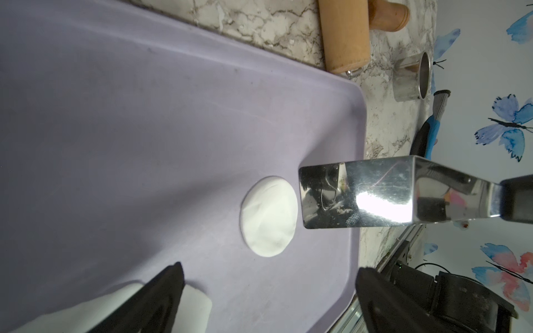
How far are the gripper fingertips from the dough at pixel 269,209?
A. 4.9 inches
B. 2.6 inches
B

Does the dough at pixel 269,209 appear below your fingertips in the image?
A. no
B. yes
A

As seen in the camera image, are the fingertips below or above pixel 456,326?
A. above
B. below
A

